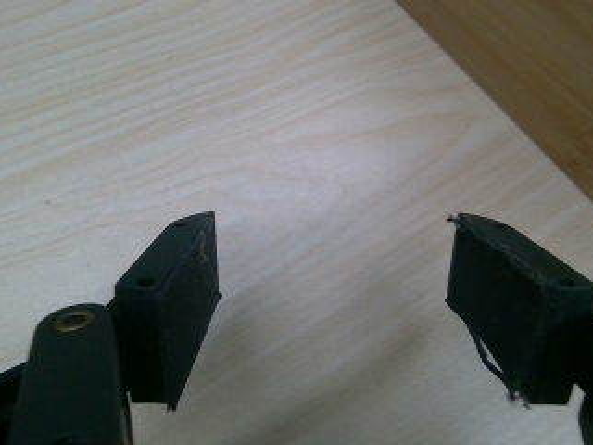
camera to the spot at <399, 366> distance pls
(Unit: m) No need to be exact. 0.11 metres
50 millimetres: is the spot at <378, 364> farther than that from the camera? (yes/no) yes
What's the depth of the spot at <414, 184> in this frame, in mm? 135 millimetres
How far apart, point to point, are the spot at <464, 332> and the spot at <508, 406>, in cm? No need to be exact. 2 centimetres
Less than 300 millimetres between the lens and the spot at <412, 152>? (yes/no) yes
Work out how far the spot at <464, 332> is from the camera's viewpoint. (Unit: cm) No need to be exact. 11 centimetres
